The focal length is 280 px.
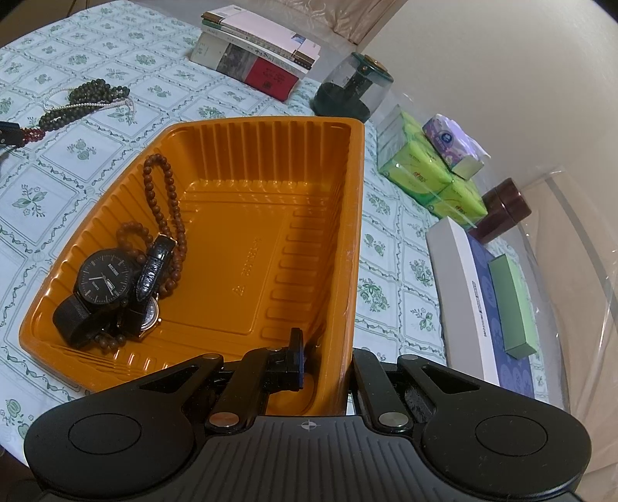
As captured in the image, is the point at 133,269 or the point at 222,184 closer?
the point at 133,269

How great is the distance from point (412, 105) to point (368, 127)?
753 mm

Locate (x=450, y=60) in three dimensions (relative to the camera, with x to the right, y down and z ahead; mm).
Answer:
(646, -942, 948)

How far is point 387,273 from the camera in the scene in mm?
384

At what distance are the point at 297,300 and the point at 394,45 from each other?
1.328 metres

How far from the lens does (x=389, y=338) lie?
0.329 meters

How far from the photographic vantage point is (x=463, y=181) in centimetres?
55.6

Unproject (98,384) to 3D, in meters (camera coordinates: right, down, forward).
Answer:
(-0.107, 0.059, 0.109)

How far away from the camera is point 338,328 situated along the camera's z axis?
10.9cm

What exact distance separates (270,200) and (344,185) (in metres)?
0.108

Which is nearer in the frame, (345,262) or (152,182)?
(345,262)

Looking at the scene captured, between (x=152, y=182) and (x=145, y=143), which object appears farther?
(x=145, y=143)

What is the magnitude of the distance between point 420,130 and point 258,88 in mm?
369

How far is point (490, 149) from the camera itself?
1240 millimetres

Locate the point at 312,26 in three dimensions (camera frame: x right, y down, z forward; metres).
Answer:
(0.022, -1.398, 1.245)

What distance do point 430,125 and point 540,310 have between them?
857 millimetres

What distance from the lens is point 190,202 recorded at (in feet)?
0.878

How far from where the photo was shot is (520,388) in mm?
374

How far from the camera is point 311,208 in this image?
255 mm

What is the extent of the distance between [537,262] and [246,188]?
1484mm

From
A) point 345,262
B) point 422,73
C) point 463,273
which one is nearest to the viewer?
point 345,262

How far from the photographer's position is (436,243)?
46.3cm

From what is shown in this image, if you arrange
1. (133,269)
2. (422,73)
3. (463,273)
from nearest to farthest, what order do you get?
(133,269) < (463,273) < (422,73)
